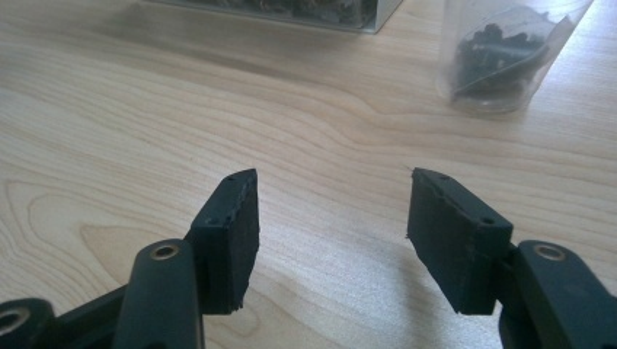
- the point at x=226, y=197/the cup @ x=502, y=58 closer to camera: the point at x=226, y=197
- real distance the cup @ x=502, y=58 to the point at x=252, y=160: 12.5 centimetres
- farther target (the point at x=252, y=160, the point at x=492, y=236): the point at x=252, y=160
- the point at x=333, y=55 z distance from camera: 21.0 centimetres
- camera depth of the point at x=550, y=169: 13.4 centimetres
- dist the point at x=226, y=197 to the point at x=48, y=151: 17.5 centimetres
